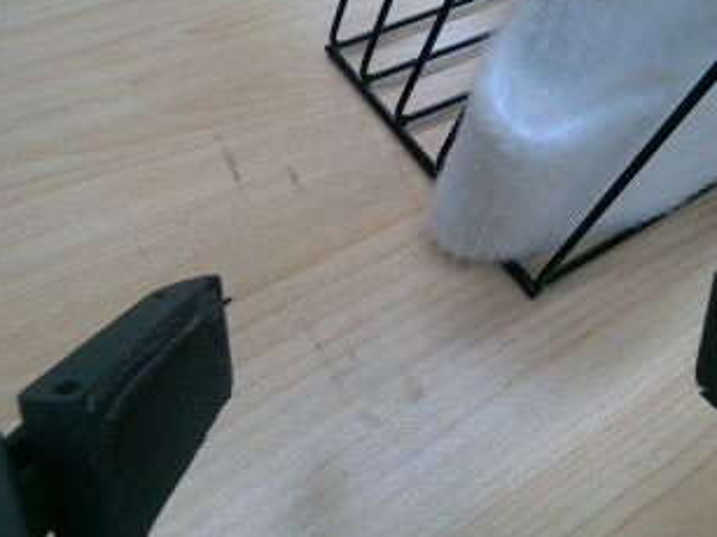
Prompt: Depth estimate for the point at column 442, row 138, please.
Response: ~21.8 centimetres

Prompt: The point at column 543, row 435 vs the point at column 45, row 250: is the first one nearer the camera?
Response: yes

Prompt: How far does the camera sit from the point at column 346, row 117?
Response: ~22.7 centimetres

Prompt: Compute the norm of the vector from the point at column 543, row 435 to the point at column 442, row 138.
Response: ~12.8 centimetres

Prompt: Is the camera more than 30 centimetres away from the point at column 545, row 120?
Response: no

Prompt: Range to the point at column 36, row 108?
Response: ~24.2 centimetres

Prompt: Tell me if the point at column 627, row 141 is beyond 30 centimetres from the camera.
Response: no

